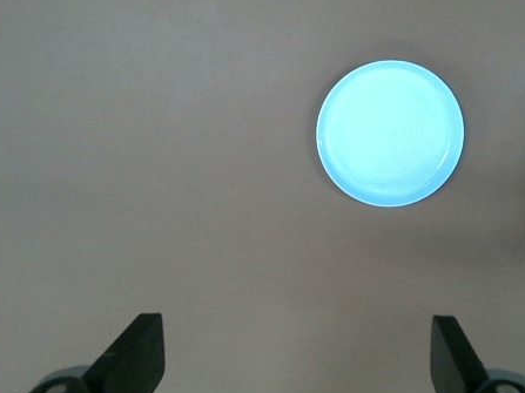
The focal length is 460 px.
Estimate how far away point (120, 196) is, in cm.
62.6
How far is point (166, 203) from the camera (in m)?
0.624
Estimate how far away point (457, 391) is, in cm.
12.1
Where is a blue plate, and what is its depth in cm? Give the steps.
Location: (390, 134)
Edge pixels: (316, 133), (464, 133)
Size in the image = 464 - 316 = 148 px
Actual size ≈ 18.7 cm
Distance from the camera = focal length * actual size / size in the image = 460 * 18.7 / 148 = 58.1 cm
